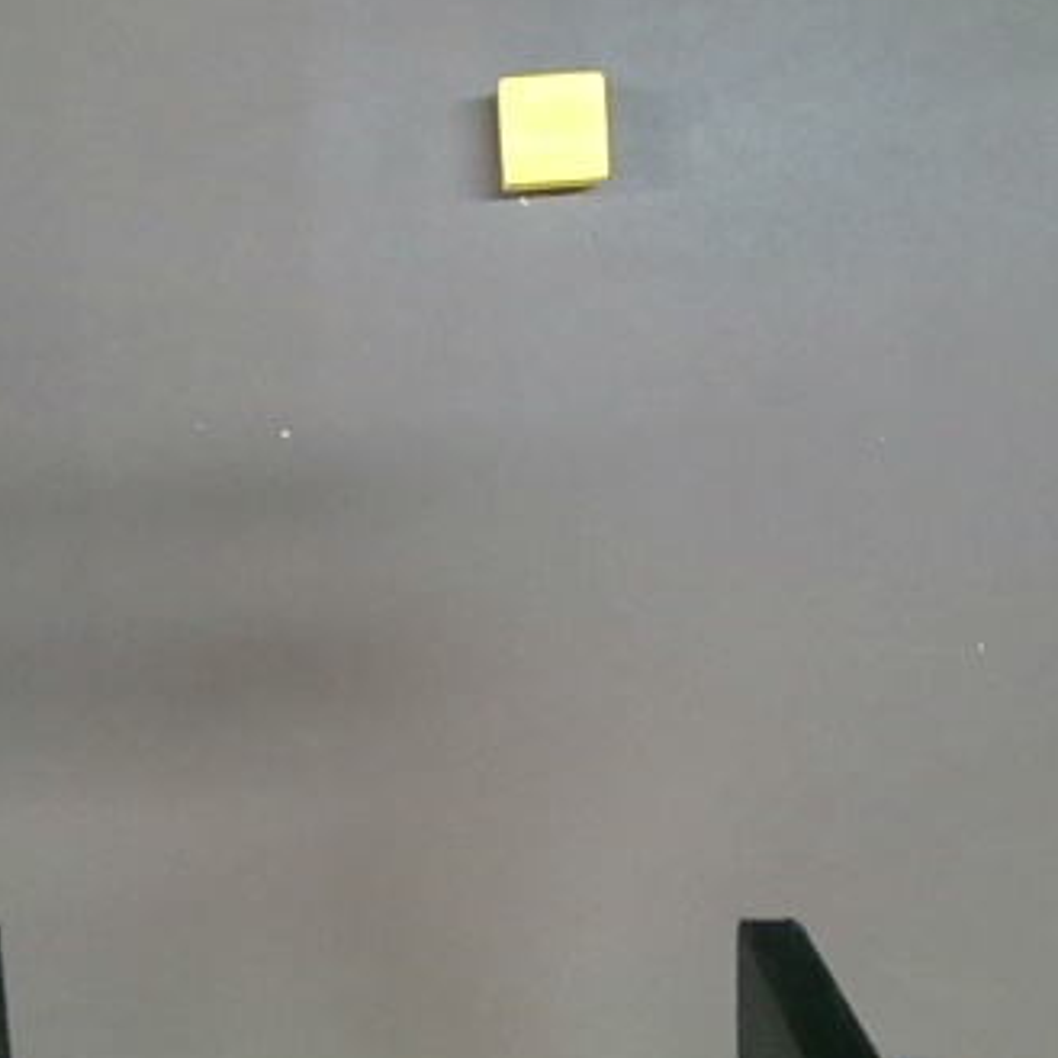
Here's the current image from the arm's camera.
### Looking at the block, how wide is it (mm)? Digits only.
53

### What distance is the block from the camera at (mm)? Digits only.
585

